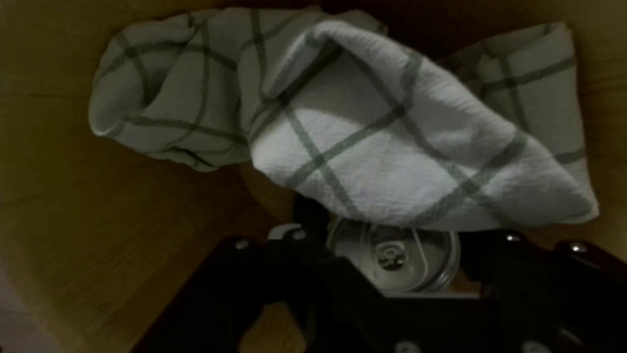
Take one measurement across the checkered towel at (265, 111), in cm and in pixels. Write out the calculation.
Actual size ≈ 20.1 cm
Edges: (90, 100), (582, 132)
Apparent size = √((582 - 90)² + (132 - 100)²) = 493 px
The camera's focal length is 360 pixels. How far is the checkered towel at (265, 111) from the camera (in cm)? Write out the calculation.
Distance = focal length · actual size / apparent size = 360 · 20.1 / 493 = 14.7 cm
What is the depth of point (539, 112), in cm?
15.0
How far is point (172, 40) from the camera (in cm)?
16.8
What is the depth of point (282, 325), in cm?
25.7
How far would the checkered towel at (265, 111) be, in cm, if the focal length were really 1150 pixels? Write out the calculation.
Distance = focal length · actual size / apparent size = 1150 · 20.1 / 493 = 46.9 cm
